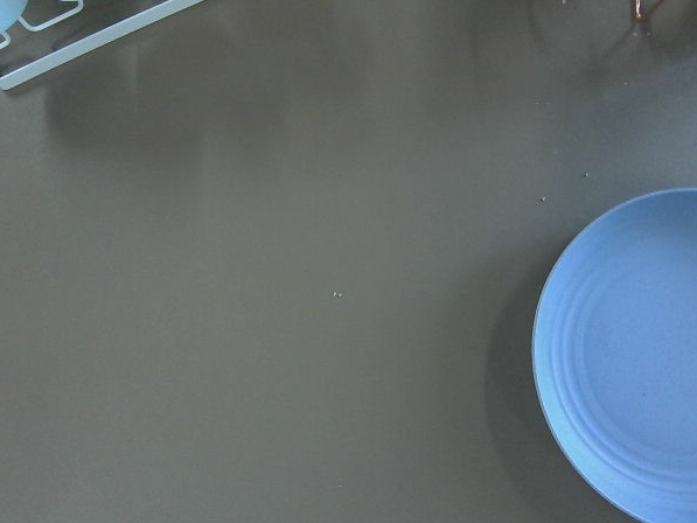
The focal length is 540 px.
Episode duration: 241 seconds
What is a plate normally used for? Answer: Serving or holding food
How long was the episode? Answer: 241 seconds
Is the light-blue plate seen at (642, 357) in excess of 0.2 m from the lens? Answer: Yes.
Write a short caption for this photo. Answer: A blue plate sits on a grey surface, with part of a white rack in the corner.
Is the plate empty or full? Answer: The visible part of the plate is empty.
